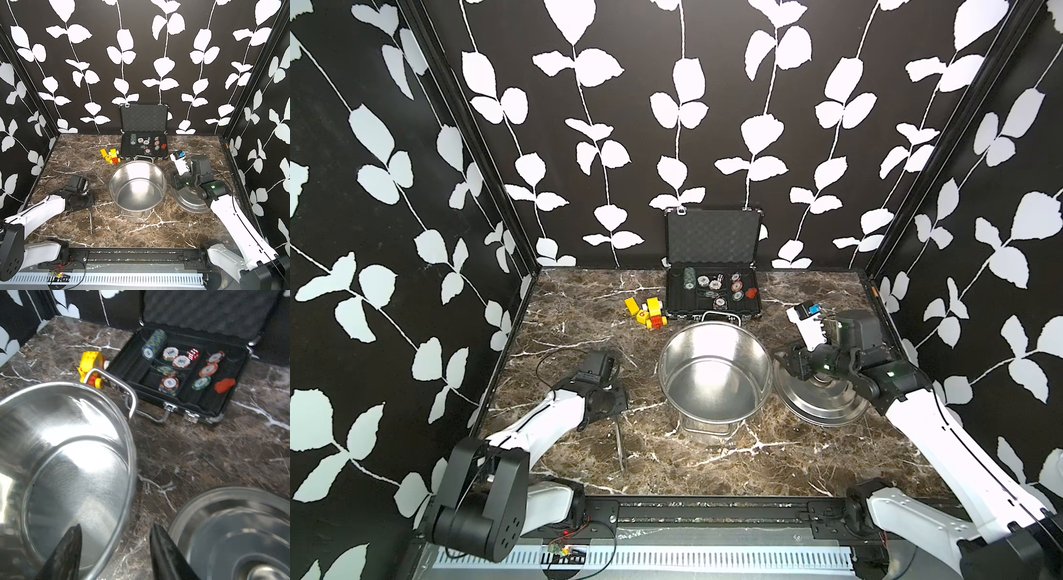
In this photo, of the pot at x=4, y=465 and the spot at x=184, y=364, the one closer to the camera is the pot at x=4, y=465.
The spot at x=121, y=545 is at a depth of 10.8 inches.
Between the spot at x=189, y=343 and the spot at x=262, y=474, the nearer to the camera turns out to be the spot at x=262, y=474.
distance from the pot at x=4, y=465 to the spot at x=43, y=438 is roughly 3.3 inches
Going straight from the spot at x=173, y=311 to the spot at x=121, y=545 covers 20.3 inches.
